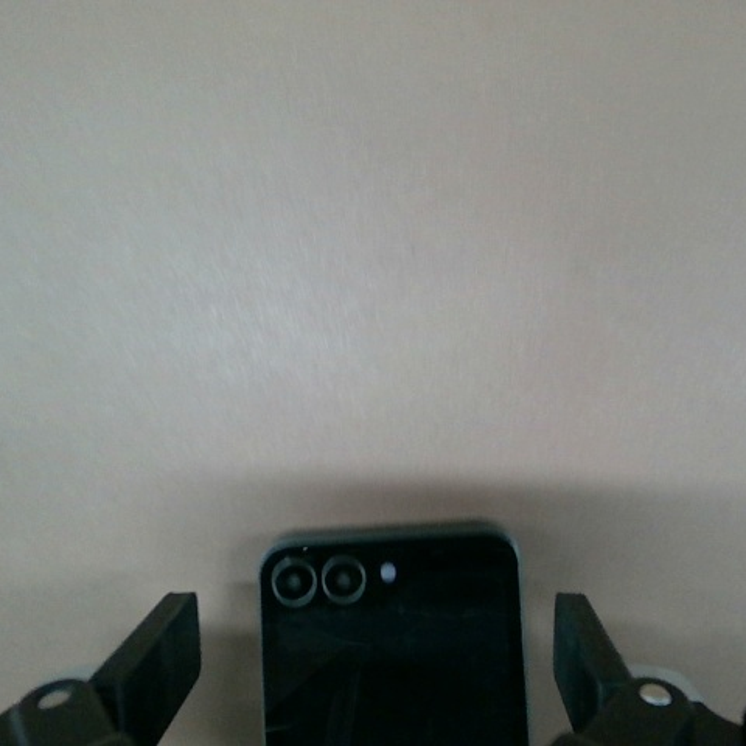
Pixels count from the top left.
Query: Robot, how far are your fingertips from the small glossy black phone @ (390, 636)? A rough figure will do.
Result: Measured at the fingertips, my distance to the small glossy black phone @ (390, 636) is 1 centimetre.
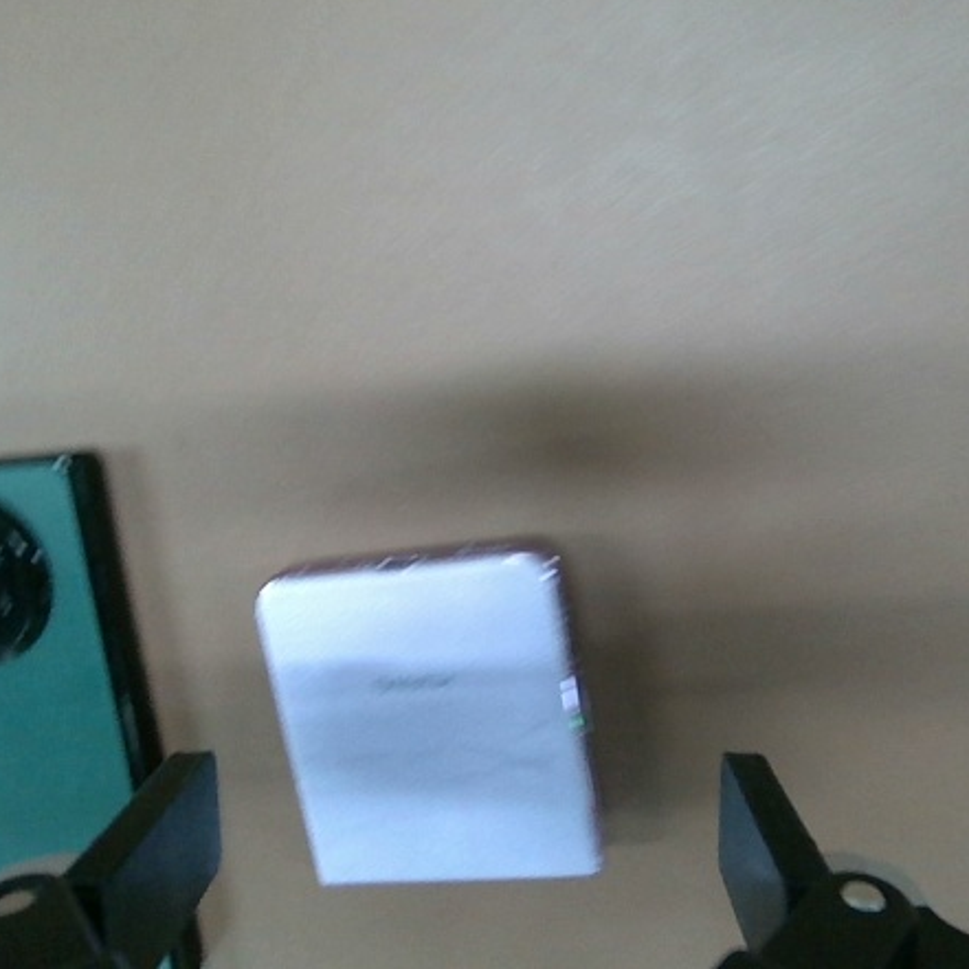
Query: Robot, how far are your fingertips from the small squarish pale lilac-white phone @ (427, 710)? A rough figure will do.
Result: Measured at the fingertips, my distance to the small squarish pale lilac-white phone @ (427, 710) is 4 centimetres.
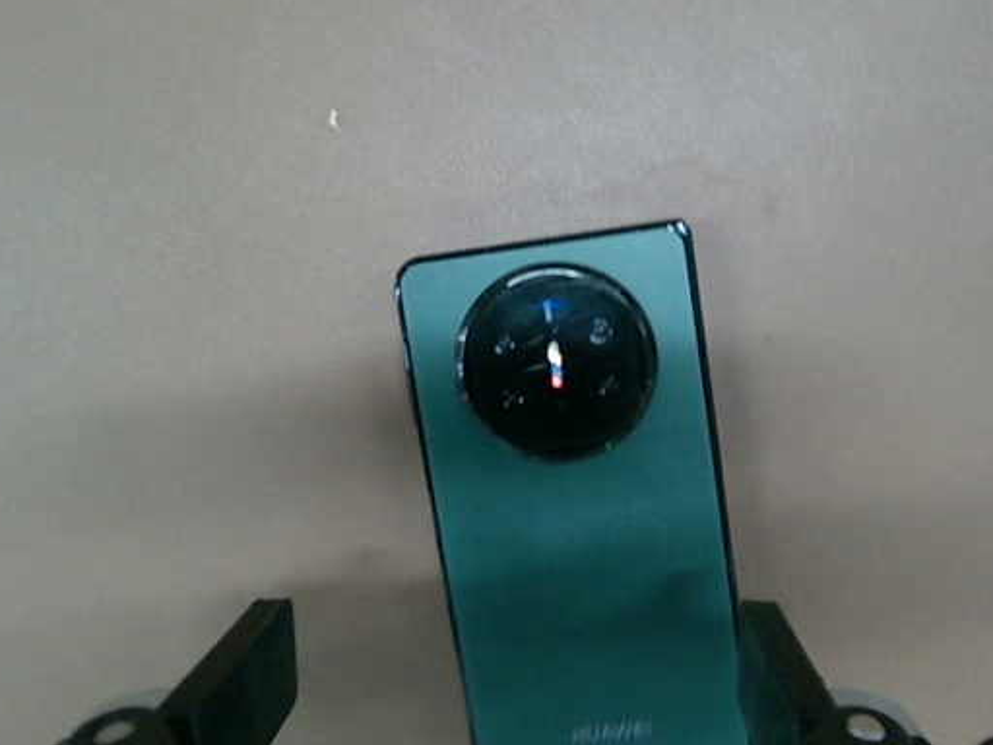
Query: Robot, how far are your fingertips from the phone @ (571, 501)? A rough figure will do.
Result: Measured at the fingertips, my distance to the phone @ (571, 501) is 3 centimetres.
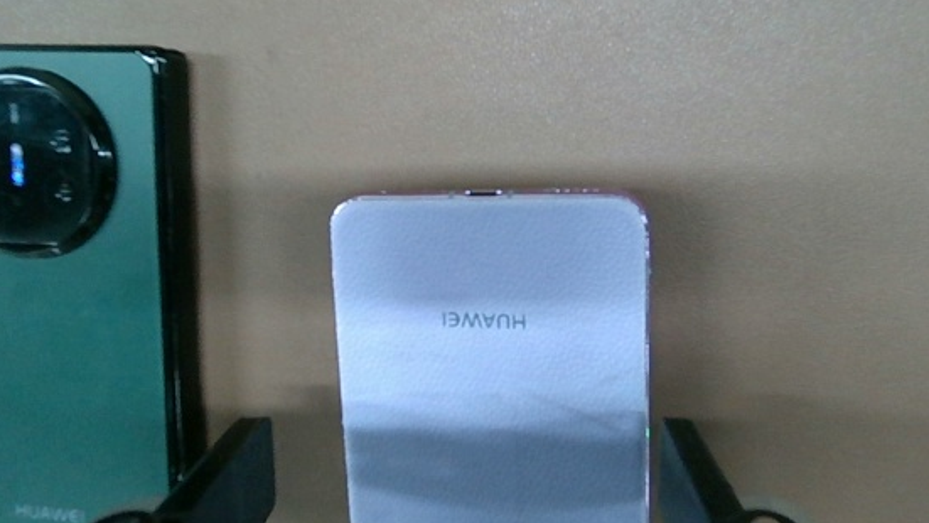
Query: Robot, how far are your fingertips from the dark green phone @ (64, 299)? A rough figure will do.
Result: Measured at the fingertips, my distance to the dark green phone @ (64, 299) is 11 centimetres.
